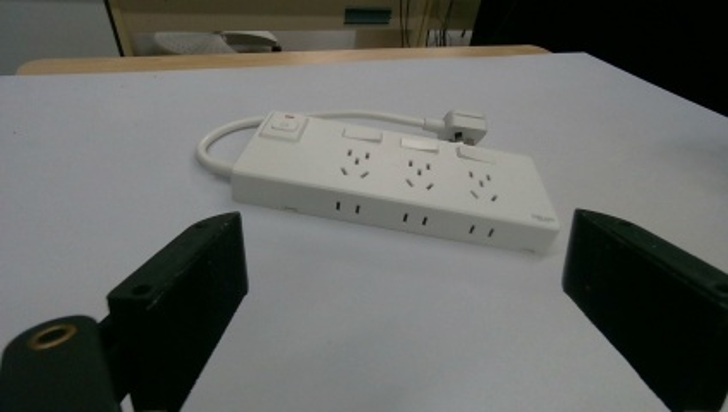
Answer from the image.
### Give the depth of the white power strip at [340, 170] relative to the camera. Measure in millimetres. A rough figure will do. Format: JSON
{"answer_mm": 245}

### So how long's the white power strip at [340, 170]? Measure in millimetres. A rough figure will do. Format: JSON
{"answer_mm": 208}

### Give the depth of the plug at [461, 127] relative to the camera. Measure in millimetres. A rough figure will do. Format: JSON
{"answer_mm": 307}

